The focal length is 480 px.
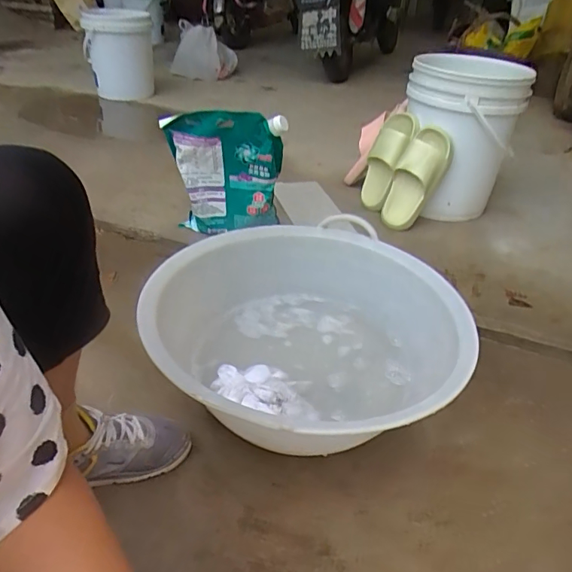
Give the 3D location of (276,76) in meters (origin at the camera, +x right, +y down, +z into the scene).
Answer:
(-0.049, -1.090, 2.498)

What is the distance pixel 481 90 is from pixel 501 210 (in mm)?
410

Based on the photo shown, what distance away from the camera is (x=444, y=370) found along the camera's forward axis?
82.9cm

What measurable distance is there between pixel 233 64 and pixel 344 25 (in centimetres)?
60.5

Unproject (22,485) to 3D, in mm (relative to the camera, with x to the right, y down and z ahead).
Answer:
(-161, 122, 294)

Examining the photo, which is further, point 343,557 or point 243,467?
point 243,467

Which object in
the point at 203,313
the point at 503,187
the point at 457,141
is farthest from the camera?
the point at 503,187

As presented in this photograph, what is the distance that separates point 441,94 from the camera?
1237 millimetres

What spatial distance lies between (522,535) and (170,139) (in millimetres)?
946

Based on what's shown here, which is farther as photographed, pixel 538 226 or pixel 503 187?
pixel 503 187

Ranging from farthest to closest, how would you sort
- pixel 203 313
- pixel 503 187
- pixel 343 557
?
pixel 503 187 > pixel 203 313 > pixel 343 557

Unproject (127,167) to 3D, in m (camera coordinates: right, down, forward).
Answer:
(-0.496, -0.371, 1.503)

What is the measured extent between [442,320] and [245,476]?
432 mm

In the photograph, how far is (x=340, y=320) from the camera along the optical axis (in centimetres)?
98.0

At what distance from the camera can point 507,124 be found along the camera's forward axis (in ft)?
4.031

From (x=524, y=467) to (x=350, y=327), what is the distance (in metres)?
0.383

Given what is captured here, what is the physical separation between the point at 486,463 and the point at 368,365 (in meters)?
0.243

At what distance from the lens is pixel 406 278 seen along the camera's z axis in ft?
3.114

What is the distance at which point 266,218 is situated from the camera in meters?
1.170

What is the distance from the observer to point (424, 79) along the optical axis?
4.122ft

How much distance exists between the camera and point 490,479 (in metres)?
0.725

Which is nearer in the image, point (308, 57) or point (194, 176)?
point (194, 176)

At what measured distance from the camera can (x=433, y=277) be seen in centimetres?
90.5
